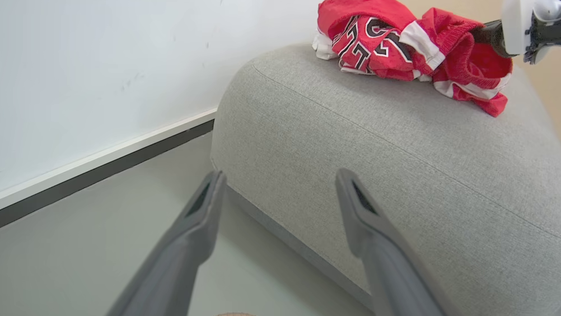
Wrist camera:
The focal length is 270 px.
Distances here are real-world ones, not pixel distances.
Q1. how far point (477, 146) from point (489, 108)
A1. ~3.8 inches

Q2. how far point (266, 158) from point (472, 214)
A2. ~10.7 inches

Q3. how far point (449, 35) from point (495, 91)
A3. ~4.4 inches

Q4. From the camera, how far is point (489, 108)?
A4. ~15.6 inches

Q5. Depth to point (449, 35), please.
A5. ~13.6 inches

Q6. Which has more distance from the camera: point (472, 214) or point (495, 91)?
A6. Point (495, 91)

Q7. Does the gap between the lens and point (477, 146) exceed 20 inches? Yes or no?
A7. No

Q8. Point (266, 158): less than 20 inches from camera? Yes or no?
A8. Yes

